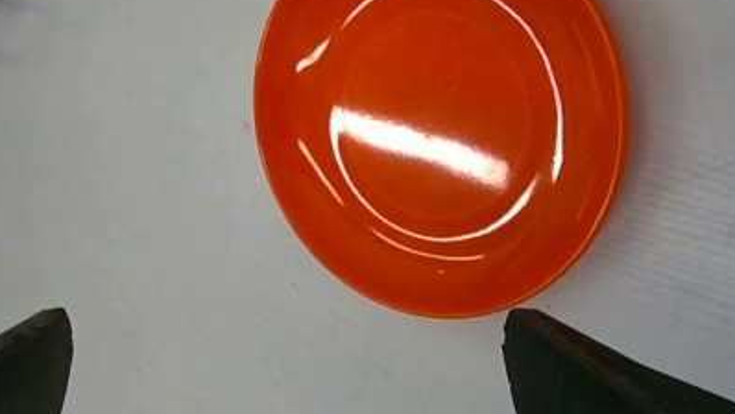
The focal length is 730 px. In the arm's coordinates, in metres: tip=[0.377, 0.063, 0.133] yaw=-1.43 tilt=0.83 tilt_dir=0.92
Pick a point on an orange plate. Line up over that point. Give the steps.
Orange plate: pixel (442, 108)
Where the gripper would land: (528, 190)
Offset right in the image ≈ -0.036 m
Offset up in the image ≈ 0.026 m
Image right, in the arm's axes = (cos(yaw), sin(yaw)) = (cos(-1.43), sin(-1.43)) = (0.140, -0.990)
Image up, in the arm's axes = (-sin(yaw), cos(yaw)) = (0.990, 0.140)
Move = offset right × image right + offset up × image up = -0.036 × (0.140, -0.990) + 0.026 × (0.990, 0.140) = (0.021, 0.039) m
Target = tip + move = (0.377, 0.063) + (0.021, 0.039) = (0.398, 0.102) m
Distance to move = √(0.021² + 0.039²) = 0.044 m
Lined up before moving (within 0.02 m)? 0.044 ≥ 0.02, so no
